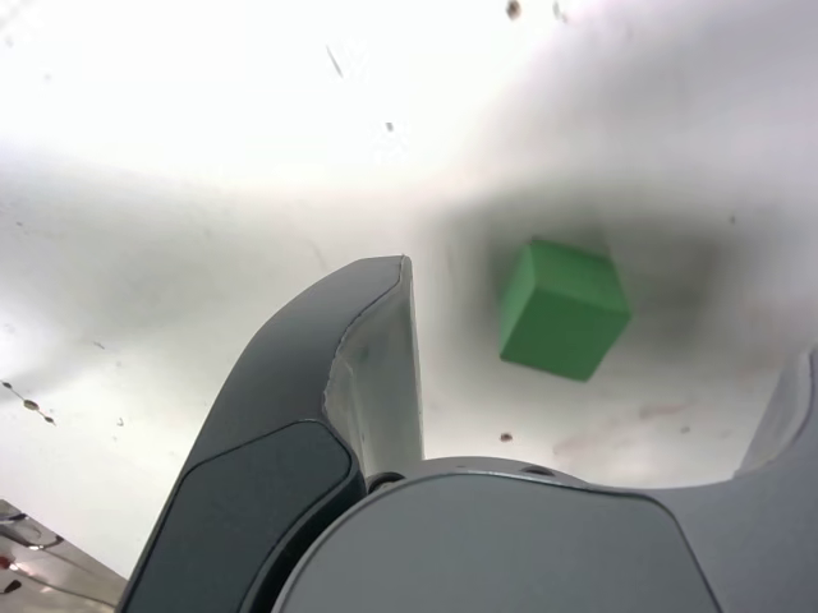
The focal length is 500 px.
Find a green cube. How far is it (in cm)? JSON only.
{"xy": [564, 307], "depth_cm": 19.0}
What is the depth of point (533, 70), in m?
0.178
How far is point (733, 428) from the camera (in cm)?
27.2
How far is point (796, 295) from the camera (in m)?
0.217
